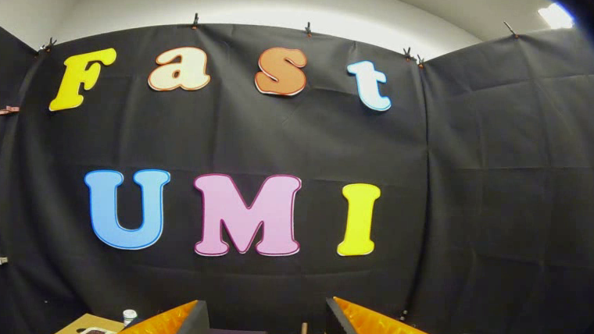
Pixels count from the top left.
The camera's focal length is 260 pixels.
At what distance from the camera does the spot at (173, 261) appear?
Somewhere near 71.5 centimeters.
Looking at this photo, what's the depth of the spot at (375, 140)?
The spot at (375, 140) sits about 99.8 centimeters away.
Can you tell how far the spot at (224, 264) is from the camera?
I'd say 76.0 centimeters.
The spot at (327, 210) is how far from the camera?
Roughly 88.7 centimeters from the viewpoint.
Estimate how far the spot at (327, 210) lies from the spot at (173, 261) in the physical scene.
56.9 centimeters or so.
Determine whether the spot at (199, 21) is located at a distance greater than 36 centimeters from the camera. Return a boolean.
true
